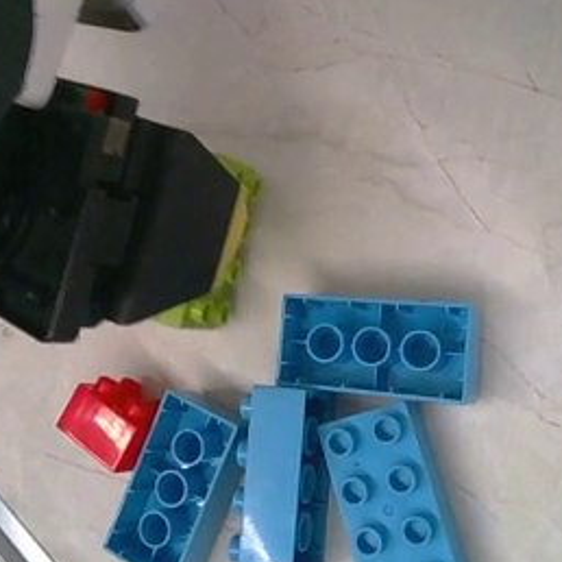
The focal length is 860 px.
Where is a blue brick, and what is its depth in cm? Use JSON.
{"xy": [401, 530], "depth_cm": 26.5}
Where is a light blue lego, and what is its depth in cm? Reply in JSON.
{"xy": [184, 480], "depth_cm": 30.3}
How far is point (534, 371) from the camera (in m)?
0.277
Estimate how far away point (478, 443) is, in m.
0.282
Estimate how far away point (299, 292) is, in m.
0.319
